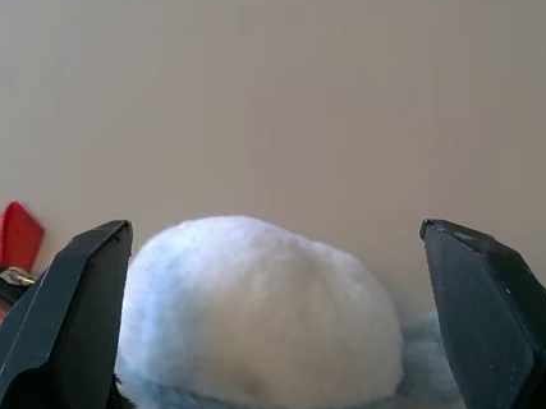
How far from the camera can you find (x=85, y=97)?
243mm

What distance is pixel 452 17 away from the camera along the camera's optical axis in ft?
0.835

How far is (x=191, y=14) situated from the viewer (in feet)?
0.869

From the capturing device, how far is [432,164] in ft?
0.716

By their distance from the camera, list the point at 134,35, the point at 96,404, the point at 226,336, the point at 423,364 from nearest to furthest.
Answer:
the point at 96,404 < the point at 226,336 < the point at 423,364 < the point at 134,35

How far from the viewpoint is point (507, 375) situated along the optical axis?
8.8 centimetres

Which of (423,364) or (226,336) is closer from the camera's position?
(226,336)

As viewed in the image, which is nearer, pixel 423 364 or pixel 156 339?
pixel 156 339

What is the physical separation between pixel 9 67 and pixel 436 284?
23.9cm

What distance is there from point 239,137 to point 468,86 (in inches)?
4.20

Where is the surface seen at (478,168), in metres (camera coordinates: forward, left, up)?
(0.216, -0.085, 0.015)

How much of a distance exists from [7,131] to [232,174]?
4.52 inches

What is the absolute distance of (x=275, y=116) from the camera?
23.3 cm

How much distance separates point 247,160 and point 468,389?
0.143 meters

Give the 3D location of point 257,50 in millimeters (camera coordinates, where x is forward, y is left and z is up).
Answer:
(251, 8, 76)

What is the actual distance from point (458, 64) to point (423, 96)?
2.5 centimetres

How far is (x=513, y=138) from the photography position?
222mm

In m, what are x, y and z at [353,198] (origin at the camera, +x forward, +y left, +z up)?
(0.213, -0.033, 0.002)

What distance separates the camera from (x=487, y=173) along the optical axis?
0.705 ft

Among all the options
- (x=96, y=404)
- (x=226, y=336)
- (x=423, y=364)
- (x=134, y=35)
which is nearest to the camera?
(x=96, y=404)

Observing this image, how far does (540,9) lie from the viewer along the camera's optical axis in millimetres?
254

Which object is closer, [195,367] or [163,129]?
[195,367]

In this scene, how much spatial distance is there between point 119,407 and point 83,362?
9.6 centimetres
